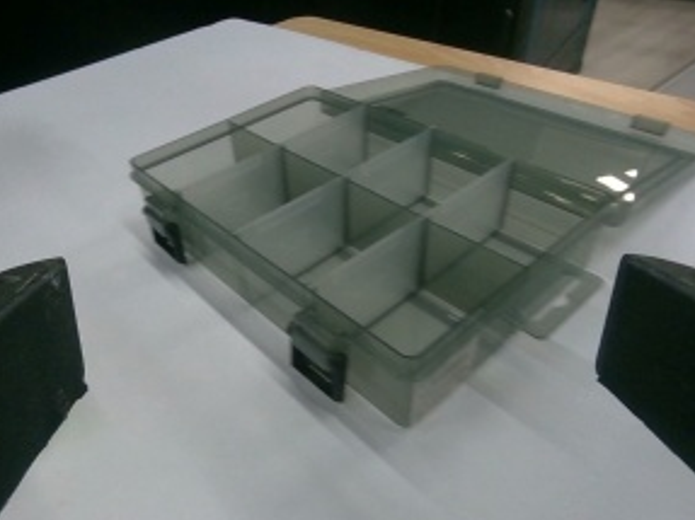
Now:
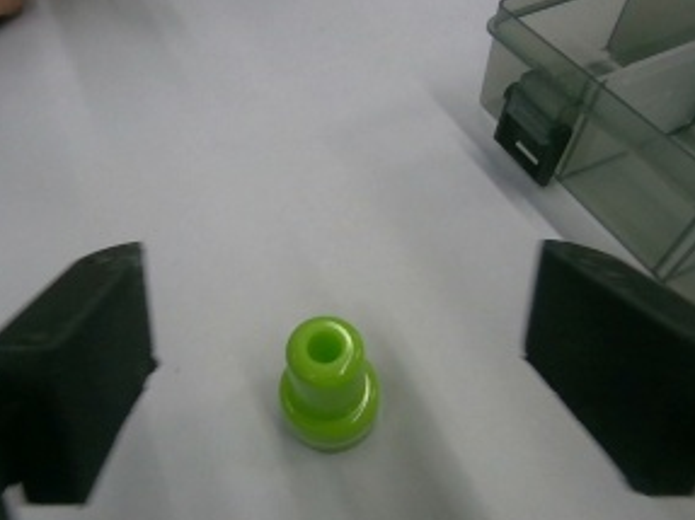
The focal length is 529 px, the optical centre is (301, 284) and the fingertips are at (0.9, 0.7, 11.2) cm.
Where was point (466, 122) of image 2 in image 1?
[144, 237]
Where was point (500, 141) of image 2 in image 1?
[157, 243]
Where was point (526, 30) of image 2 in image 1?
[146, 176]
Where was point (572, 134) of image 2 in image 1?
[180, 228]
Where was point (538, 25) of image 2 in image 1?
[156, 173]
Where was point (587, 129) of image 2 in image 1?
[191, 227]
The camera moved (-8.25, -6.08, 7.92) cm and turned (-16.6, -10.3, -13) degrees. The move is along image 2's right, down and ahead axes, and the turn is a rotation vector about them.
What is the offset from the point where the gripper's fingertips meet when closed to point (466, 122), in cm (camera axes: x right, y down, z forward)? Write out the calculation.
Match in image 1: (144, 237)
Lens distortion: small
With the camera's turn undone = (144, 237) rotated by (16.6, 10.3, 13) degrees = (268, 53)
Parallax in x = 268 − 466 = -198 px
Pixels from centre = 268 − 301 = -33 px
Depth = (focal length × move right − pixels from centre × move ahead) ÷ parallax = (529 × (-8.25) − (-33) × 7.92) ÷ (-198) = (-4364.25 − (-261.36)) ÷ (-198) = -4102.89 ÷ (-198) = 20.7 cm
Right of the camera = (x − centre x) × depth ÷ focal length = (466 − 301) × 20.7 ÷ 529 = 6.5 cm
Down from the camera = (y − centre y) × depth ÷ focal length = (122 − 284) × 20.7 ÷ 529 = -6.3 cm
Offset = (right, down, depth) − fingertips = (6.5, -6.3, 20.7) − (0.9, 0.7, 11.2) = (5.6, -7.0, 9.5) cm
Between the fingers? no
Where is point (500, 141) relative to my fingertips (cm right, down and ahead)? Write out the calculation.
Match in image 1: (157, 243)
Lens distortion: small
With the camera's turn undone = (157, 243) rotated by (16.6, 10.3, 13) degrees = (280, 63)
Parallax in x = 280 − 500 = -220 px
Pixels from centre = 280 − 301 = -21 px
Depth = (focal length × move right − pixels from centre × move ahead) ÷ parallax = (529 × (-8.25) − (-21) × 7.92) ÷ (-220) = (-4364.25 − (-166.32)) ÷ (-220) = -4197.93 ÷ (-220) = 19.1 cm
Right of the camera = (x − centre x) × depth ÷ focal length = (500 − 301) × 19.1 ÷ 529 = 7.2 cm
Down from the camera = (y − centre y) × depth ÷ focal length = (141 − 284) × 19.1 ÷ 529 = -5.2 cm
Offset = (right, down, depth) − fingertips = (7.2, -5.2, 19.1) − (0.9, 0.7, 11.2) = (6.3, -5.9, 7.9) cm
Between the fingers? no
